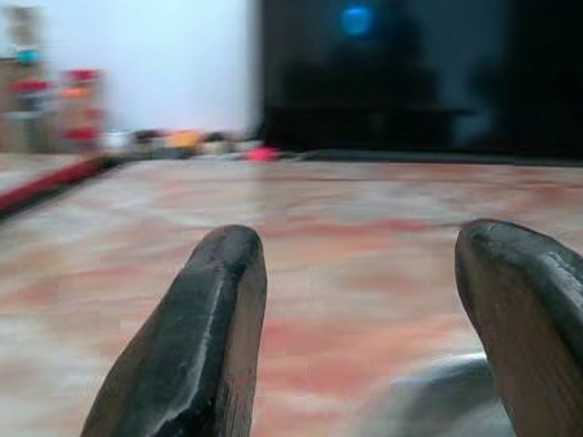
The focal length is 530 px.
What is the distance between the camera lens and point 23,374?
0.314m

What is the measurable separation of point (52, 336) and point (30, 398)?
0.069 m

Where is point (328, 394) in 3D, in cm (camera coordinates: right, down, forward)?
(1.9, 9.3, 27.7)

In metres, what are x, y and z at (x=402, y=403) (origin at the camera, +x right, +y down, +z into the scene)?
(0.043, 0.072, 0.203)

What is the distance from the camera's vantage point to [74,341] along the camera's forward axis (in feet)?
1.133

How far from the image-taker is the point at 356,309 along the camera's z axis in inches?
14.51

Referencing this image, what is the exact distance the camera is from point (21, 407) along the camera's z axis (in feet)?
0.930

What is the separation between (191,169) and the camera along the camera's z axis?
2.845ft

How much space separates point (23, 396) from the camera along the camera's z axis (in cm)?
29.3

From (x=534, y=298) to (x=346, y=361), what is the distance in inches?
9.84

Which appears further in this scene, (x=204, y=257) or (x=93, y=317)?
(x=93, y=317)

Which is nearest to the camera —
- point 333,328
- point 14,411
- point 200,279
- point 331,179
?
point 200,279

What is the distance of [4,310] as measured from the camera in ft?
1.291

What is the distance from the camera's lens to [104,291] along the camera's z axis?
0.416 meters

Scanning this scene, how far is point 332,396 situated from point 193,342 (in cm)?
22.9

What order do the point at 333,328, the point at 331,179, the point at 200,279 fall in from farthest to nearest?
1. the point at 331,179
2. the point at 333,328
3. the point at 200,279

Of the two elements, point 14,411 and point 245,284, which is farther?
point 14,411

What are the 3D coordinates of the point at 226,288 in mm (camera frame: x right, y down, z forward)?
(-9, 10, 73)

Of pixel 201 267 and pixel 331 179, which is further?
pixel 331 179

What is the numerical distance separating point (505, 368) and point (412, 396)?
0.132m

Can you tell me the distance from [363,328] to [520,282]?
0.279 metres

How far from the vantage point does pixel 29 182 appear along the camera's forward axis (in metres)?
0.840

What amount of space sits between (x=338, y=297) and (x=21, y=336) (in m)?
0.220
